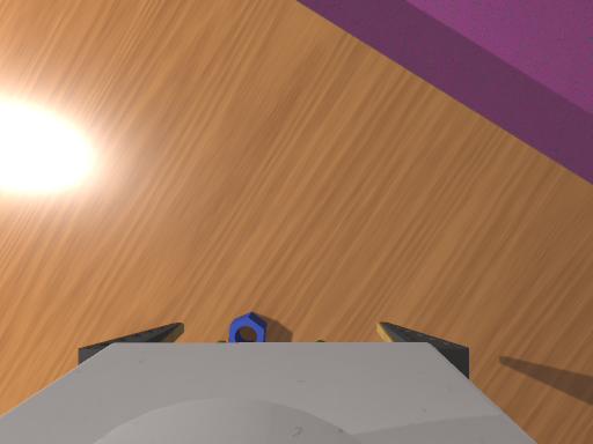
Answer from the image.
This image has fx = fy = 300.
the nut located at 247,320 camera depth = 0.28 metres.
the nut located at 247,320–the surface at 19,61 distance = 0.34 metres.
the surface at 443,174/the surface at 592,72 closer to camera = The surface at 443,174.
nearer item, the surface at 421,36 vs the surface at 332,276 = The surface at 332,276.
